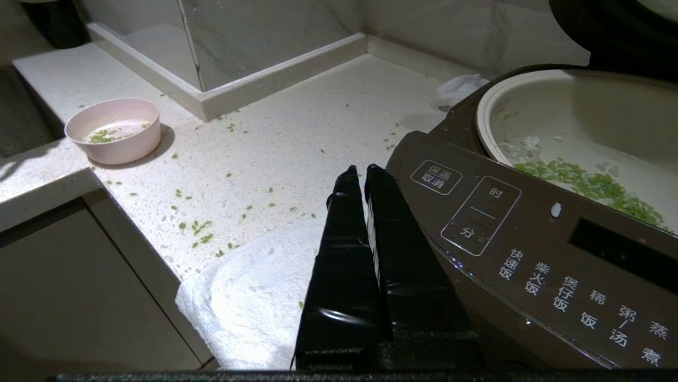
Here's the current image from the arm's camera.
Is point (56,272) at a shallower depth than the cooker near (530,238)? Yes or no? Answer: No
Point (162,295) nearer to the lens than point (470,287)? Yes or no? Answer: No
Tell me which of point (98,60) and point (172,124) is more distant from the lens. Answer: Point (98,60), by depth.
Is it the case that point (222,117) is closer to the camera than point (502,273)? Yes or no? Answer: No
